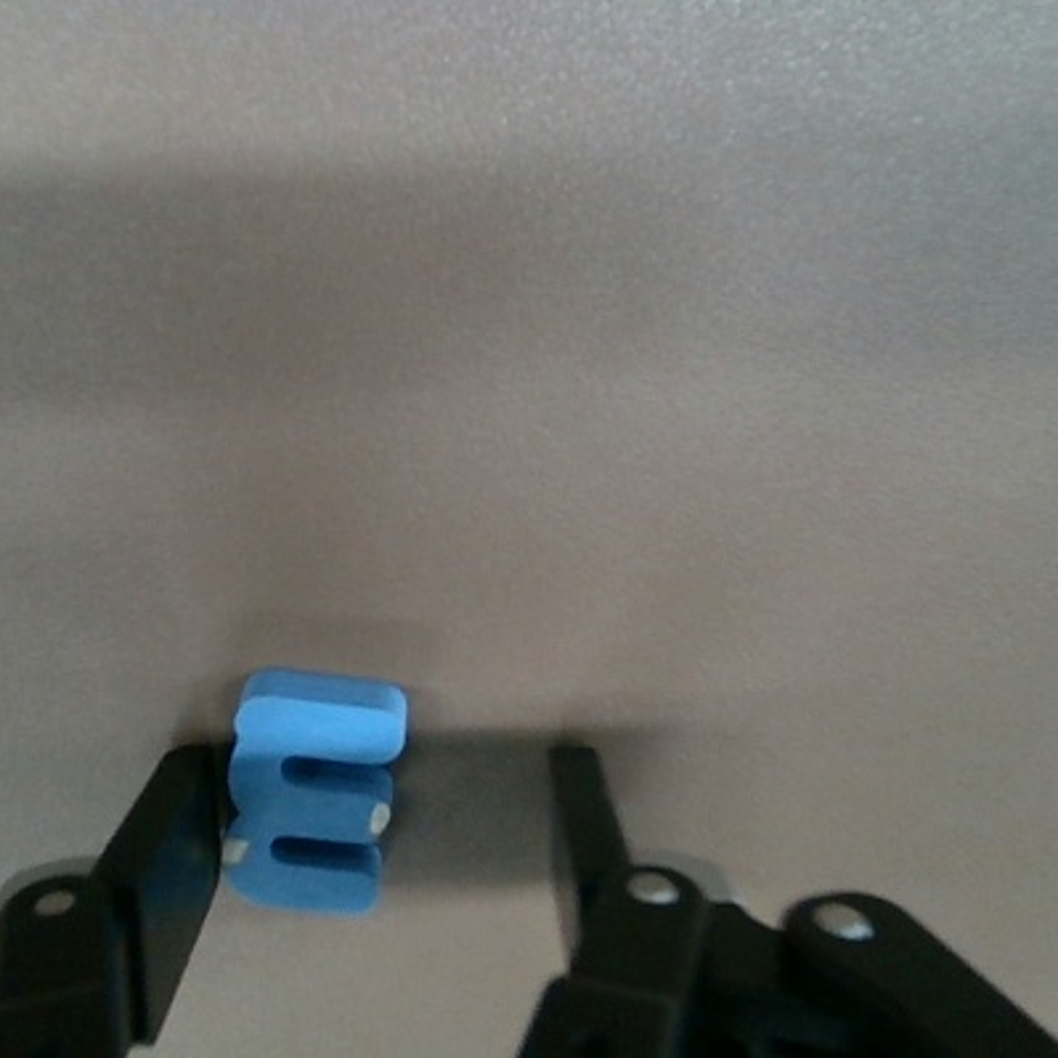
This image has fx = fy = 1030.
From this vantage point, how far off is the blue E-shape?
Approximately 0.141 m.
is the blue E-shape thinner than 0.054 m across
Write 1 for yes and 0 for no.
1
What is the maximum extent of the blue E-shape?
Approximately 0.034 m.
